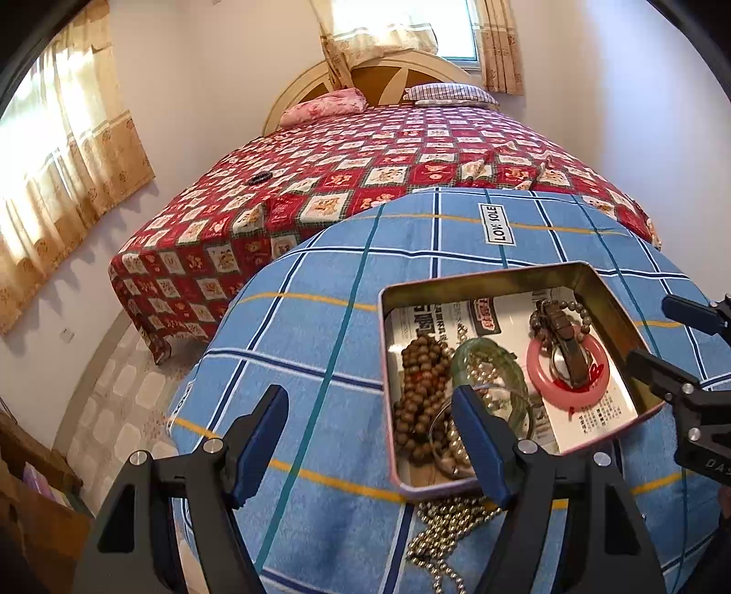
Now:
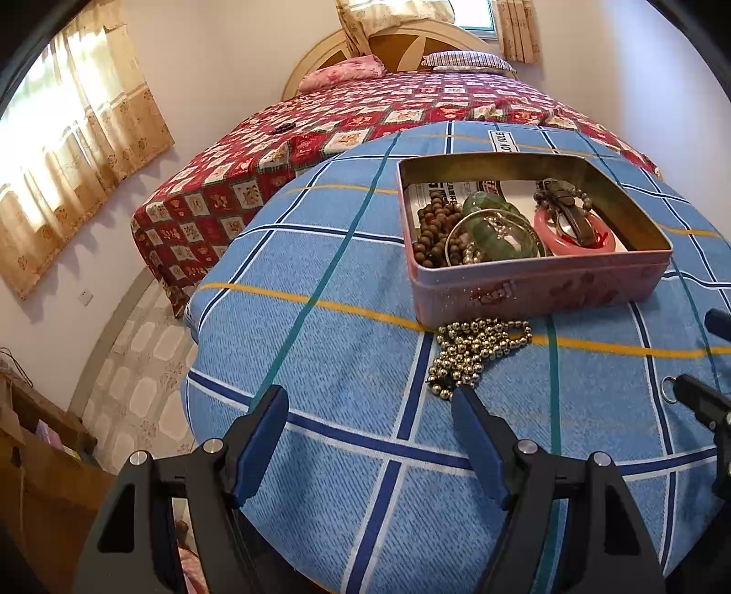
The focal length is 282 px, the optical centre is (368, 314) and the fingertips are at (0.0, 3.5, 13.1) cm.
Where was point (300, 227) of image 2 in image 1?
[274, 361]
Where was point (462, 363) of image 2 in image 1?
[438, 542]
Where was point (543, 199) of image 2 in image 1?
[540, 328]
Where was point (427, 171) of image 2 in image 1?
[412, 296]
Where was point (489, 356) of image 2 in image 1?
[463, 533]
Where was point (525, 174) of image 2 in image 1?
[521, 282]
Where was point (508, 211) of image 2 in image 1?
[501, 358]
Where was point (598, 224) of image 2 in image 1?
[594, 347]
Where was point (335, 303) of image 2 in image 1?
[318, 474]
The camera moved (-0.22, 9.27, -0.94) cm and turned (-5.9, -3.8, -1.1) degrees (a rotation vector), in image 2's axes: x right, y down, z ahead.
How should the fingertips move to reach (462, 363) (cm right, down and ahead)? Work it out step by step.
Same point in image 1: (438, 542)
Lens distortion: too large to triangulate
Depth by eye ~ 13.7 cm
Right of the camera ~ 4.8 cm
Down from the camera ~ 2.5 cm
From the fingertips = (right, down, depth) - fingertips = (4.8, 2.5, 13.7) - (0.0, 3.5, 13.1) = (4.8, -1.0, 0.6) cm
Between the fingers? maybe
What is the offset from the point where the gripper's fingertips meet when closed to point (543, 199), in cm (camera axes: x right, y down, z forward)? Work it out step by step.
Same point in image 1: (540, 328)
Lens distortion: too large to triangulate
Depth by eye ~ 19.3 cm
Right of the camera ~ 15.1 cm
Down from the camera ~ -9.9 cm
From the fingertips = (right, down, depth) - fingertips = (15.1, -9.9, 19.3) - (0.0, 3.5, 13.1) = (15.1, -13.4, 6.2) cm
Between the fingers? no
